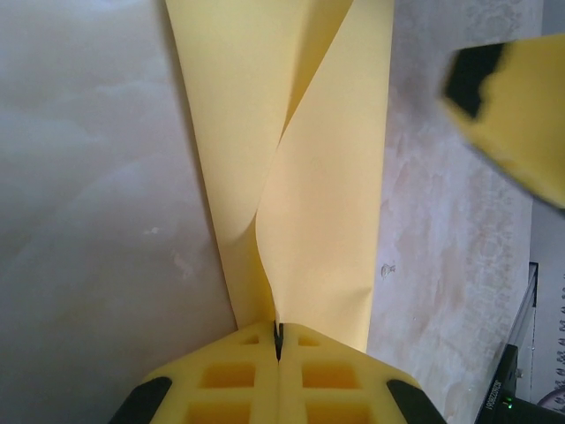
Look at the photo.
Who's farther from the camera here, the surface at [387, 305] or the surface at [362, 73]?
The surface at [387, 305].
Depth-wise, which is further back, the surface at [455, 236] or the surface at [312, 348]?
The surface at [455, 236].
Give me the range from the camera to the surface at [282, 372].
6.6 cm.
